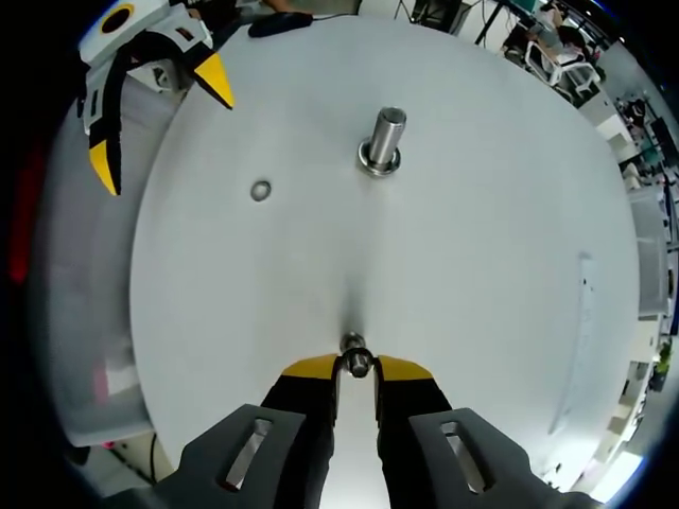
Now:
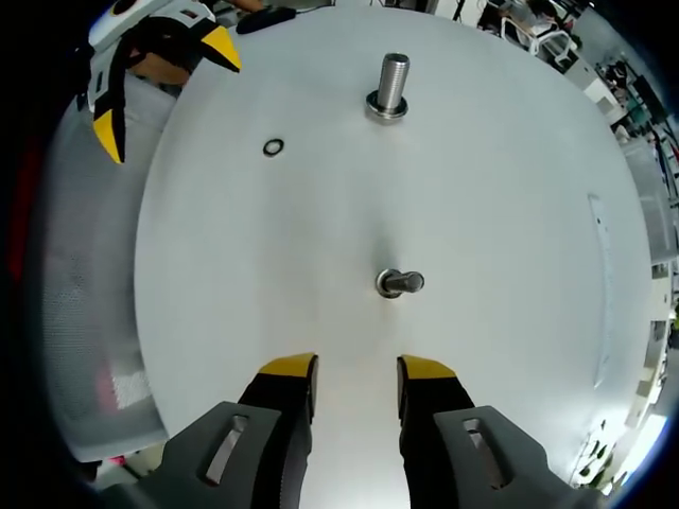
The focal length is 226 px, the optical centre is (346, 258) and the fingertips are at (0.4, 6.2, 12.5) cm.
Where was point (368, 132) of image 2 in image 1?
[357, 186]
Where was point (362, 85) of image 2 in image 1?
[359, 127]
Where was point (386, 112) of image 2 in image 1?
[377, 168]
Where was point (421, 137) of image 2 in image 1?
[412, 193]
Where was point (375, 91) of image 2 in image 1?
[367, 143]
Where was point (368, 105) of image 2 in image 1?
[360, 157]
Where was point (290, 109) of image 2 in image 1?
[282, 148]
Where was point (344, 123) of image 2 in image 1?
[334, 173]
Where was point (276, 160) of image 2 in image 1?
[262, 206]
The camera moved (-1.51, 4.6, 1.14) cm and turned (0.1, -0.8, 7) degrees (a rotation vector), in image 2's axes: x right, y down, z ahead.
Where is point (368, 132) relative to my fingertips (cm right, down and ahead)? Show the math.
In image 1: (357, 186)
Lens distortion: too large to triangulate
Depth ~ 16.7 cm
Right of the camera ~ 1.8 cm
Down from the camera ~ -10.6 cm
From the fingertips = (right, down, depth) - fingertips = (1.8, -10.6, 16.7) - (0.4, 6.2, 12.5) = (1.4, -16.8, 4.2) cm
Would the fingertips close on that exact spot? no
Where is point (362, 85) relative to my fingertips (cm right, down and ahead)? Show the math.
In image 1: (359, 127)
Lens distortion: too large to triangulate
Depth ~ 17.7 cm
Right of the camera ~ 1.6 cm
Down from the camera ~ -17.4 cm
From the fingertips = (right, down, depth) - fingertips = (1.6, -17.4, 17.7) - (0.4, 6.2, 12.5) = (1.2, -23.6, 5.2) cm
Would the fingertips close on that exact spot? no
